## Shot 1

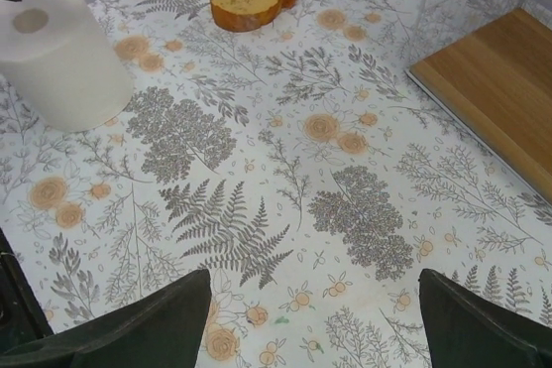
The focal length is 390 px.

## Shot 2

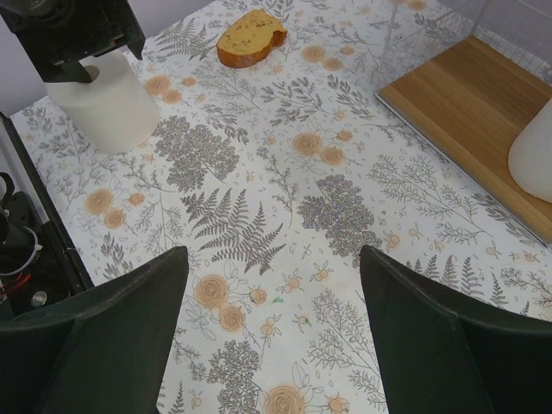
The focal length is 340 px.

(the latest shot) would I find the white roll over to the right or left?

Left.

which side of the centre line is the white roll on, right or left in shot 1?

Left.

